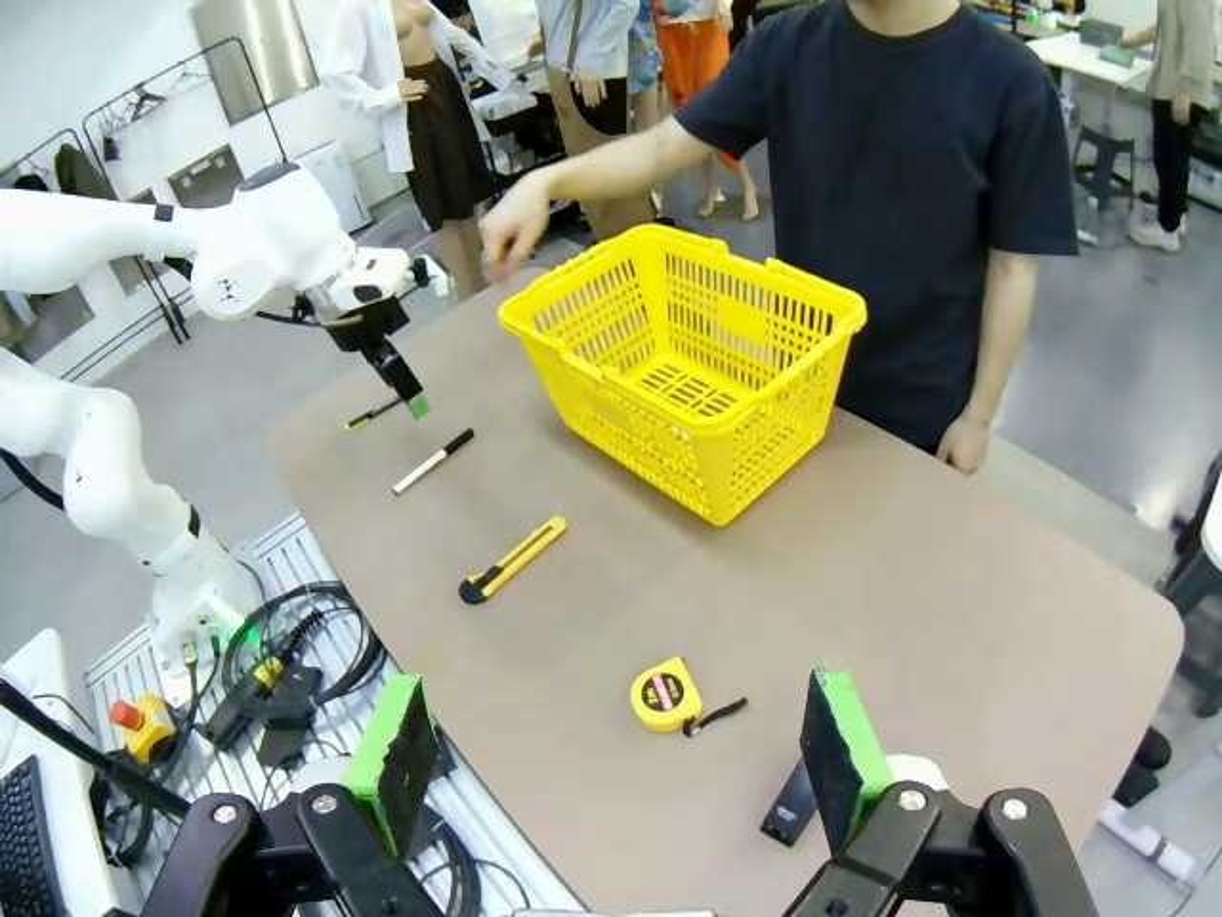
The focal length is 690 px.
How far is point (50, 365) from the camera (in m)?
3.241
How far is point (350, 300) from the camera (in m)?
0.686
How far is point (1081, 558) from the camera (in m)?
0.615
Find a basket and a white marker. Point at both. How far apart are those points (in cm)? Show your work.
Basket: pixel (684, 354), depth ≈ 93.6 cm
White marker: pixel (464, 438), depth ≈ 92.2 cm
Gap across the image ≈ 31.9 cm
Depth gap = 93.6 − 92.2 = 1.4 cm
Total distance = √(gap across the image² + depth gap²) = √(31.9² + 1.4²) = 31.9 cm
